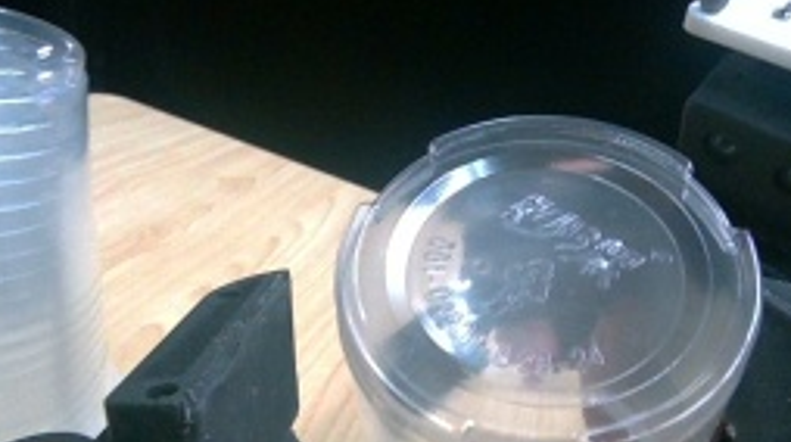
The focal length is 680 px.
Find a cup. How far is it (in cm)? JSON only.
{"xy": [549, 266], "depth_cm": 12.0}
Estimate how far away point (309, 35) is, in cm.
106.1
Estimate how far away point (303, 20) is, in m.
1.05
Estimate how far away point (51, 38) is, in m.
0.14
